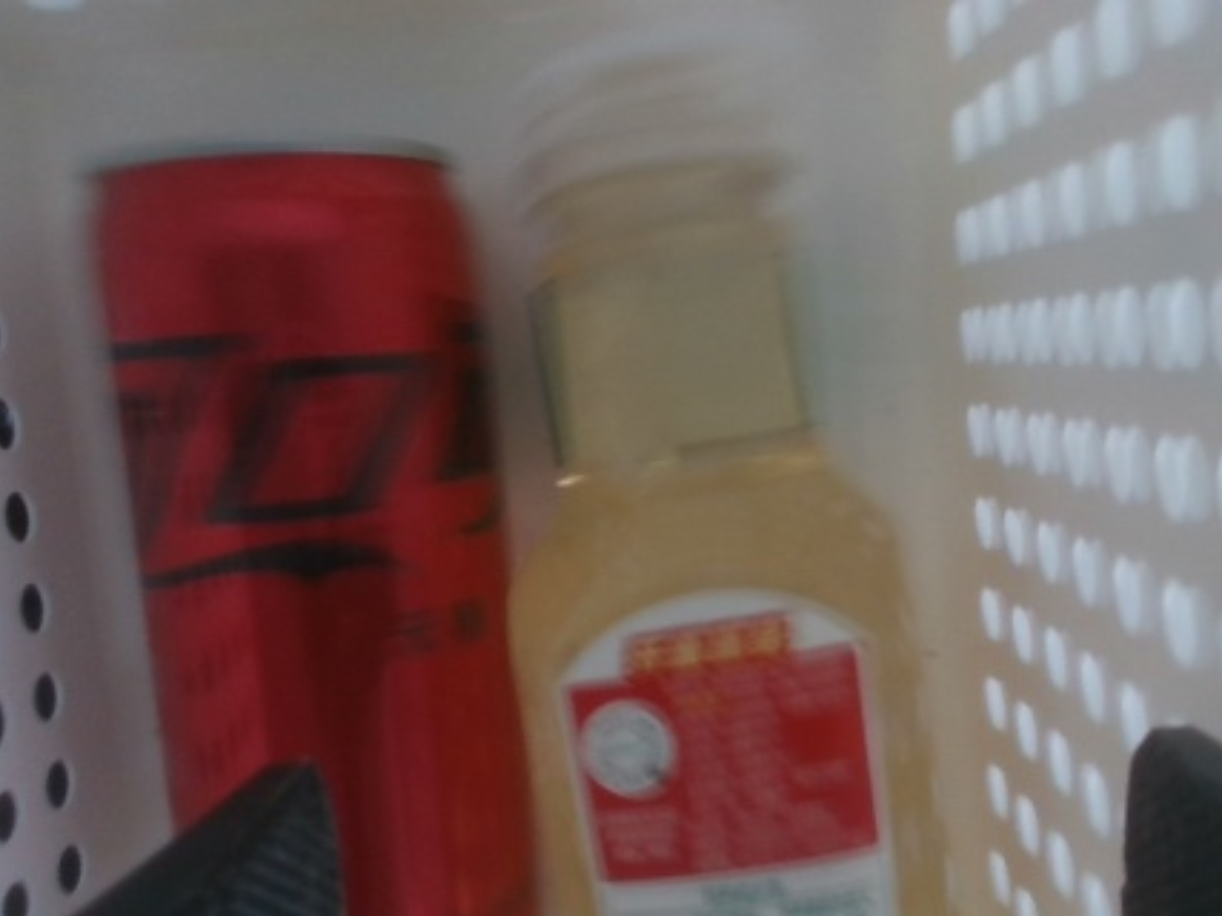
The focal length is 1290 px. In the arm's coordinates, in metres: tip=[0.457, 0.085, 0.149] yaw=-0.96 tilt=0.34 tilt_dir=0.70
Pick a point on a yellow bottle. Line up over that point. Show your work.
Yellow bottle: at (714, 714)
Going straight down, the gripper lands at: (752, 715)
Offset right in the image ≈ -0.006 m
Offset up in the image ≈ 0.000 m
Image right, in the arm's axes = (cos(yaw), sin(yaw)) = (cos(-0.96), sin(-0.96)) = (0.574, -0.819)
Image up, in the arm's axes = (-sin(yaw), cos(yaw)) = (0.819, 0.574)
Move = offset right × image right + offset up × image up = -0.006 × (0.574, -0.819) + 0.000 × (0.819, 0.574) = (-0.003, 0.005) m
Goal = tip + move = (0.457, 0.085) + (-0.003, 0.005) = (0.454, 0.090) m
Length of the move = √((-0.003)² + 0.005²) = 0.006 m
Lined up before the move (within 0.02 m)? 0.006 < 0.02, so yes
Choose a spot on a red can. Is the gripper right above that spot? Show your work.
Red can: at (299, 545)
Going straight down, the gripper lands at: (752, 715)
Offset right in the image ≈ -0.060 m
Offset up in the image ≈ 0.025 m
Image right, in the arm's axes = (cos(yaw), sin(yaw)) = (cos(-0.96), sin(-0.96)) = (0.574, -0.819)
Image up, in the arm's axes = (-sin(yaw), cos(yaw)) = (0.819, 0.574)
Move = offset right × image right + offset up × image up = -0.060 × (0.574, -0.819) + 0.025 × (0.819, 0.574) = (-0.014, 0.063) m
Goal = tip + move = (0.457, 0.085) + (-0.014, 0.063) = (0.443, 0.148) m
Length of the move = √((-0.014)² + 0.063²) = 0.065 m
Lined up (within 0.02 m)? 0.065 ≥ 0.02, so no
